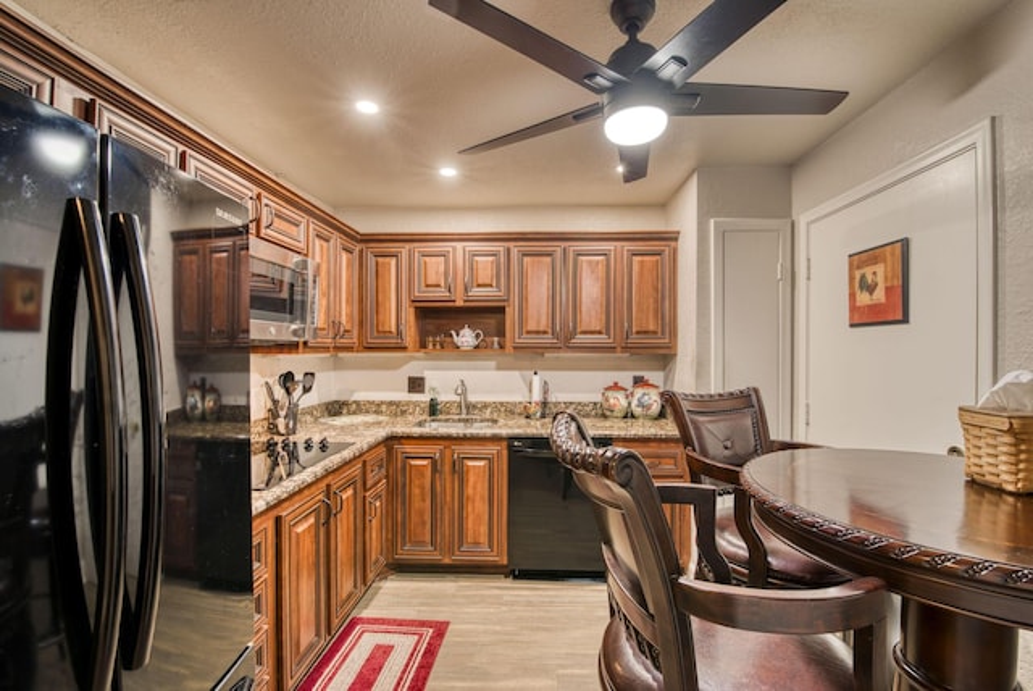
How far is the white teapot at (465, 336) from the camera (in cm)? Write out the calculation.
Opposite edges: (452, 336), (483, 336)
Actual size: about 23.6 cm
Size in the image = 483 - 452 = 31 px
Focal length: about 460 px
Depth = focal length * actual size / size in the image = 460 * 23.6 / 31 = 350.2 cm
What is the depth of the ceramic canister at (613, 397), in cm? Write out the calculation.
Opposite edges: (615, 381), (615, 418)
Actual size: about 26.7 cm
Size in the image = 418 - 381 = 37 px
Depth = focal length * actual size / size in the image = 460 * 26.7 / 37 = 331.9 cm
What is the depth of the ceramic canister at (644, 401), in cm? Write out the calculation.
Opposite edges: (645, 378), (645, 419)
Actual size: about 29.4 cm
Size in the image = 419 - 378 = 41 px
Depth = focal length * actual size / size in the image = 460 * 29.4 / 41 = 329.9 cm
